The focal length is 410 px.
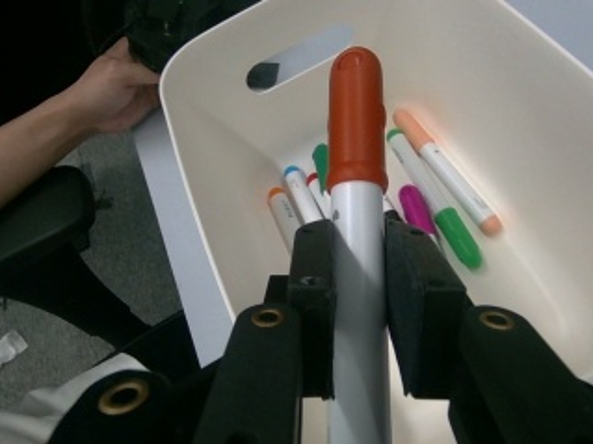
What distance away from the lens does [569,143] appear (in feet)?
0.656

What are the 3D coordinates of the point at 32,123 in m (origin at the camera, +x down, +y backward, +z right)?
(-0.090, -0.380, -0.241)

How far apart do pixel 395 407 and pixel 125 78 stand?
34.5 centimetres

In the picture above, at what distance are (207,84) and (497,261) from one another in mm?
234

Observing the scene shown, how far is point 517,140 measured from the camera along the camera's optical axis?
0.244 metres

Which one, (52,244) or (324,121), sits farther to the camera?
(52,244)

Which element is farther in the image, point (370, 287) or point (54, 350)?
point (54, 350)

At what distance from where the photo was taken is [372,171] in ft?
0.360

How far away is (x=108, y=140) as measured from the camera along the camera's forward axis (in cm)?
151.1

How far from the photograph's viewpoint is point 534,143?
0.752ft

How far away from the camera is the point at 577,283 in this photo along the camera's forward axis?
0.243 meters

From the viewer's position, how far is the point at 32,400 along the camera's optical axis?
0.432 meters

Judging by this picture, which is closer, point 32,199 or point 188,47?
point 188,47

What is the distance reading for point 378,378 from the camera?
85 mm

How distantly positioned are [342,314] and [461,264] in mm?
223

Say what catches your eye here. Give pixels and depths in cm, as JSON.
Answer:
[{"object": "red-capped marker", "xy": [355, 130], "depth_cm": 11.8}]

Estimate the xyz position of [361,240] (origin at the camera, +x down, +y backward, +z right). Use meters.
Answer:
(0.004, -0.097, 0.016)

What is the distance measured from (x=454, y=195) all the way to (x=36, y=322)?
1.319m
